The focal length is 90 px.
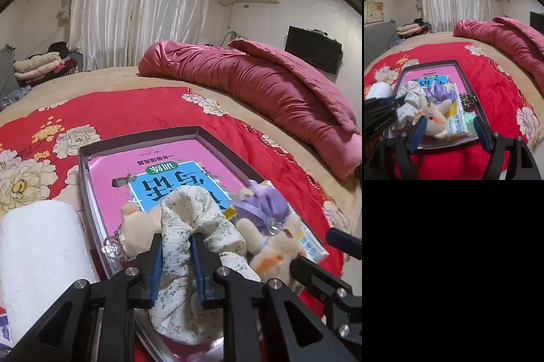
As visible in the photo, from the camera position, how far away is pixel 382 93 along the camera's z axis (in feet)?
0.559

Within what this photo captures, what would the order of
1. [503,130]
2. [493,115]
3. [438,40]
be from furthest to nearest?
[438,40], [493,115], [503,130]

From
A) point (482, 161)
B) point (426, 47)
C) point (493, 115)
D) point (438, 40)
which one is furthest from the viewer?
point (438, 40)

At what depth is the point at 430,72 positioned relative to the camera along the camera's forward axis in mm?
325

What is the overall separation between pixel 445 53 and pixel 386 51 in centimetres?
117.2

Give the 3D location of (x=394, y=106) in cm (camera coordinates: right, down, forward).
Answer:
(-9.3, 2.4, 10.8)

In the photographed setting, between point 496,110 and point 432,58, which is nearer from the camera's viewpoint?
point 496,110

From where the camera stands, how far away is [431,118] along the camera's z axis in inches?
4.63

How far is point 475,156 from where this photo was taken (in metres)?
0.124

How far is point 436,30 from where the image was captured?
87.14 inches

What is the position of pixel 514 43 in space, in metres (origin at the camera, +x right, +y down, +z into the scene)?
(0.399, -0.311, 0.393)

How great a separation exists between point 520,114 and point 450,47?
1.872 feet

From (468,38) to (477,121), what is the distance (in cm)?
104.3

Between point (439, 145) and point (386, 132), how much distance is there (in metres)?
0.126

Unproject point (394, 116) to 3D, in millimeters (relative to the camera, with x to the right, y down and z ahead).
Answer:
(-82, 36, 93)

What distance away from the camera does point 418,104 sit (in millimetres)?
146

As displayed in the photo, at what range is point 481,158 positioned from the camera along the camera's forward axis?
119mm

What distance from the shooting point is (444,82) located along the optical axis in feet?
0.925

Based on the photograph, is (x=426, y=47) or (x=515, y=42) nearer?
(x=515, y=42)

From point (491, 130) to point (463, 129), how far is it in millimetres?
45

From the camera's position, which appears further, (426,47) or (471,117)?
(426,47)

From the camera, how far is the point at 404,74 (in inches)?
11.64

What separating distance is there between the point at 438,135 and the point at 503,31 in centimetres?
76.5
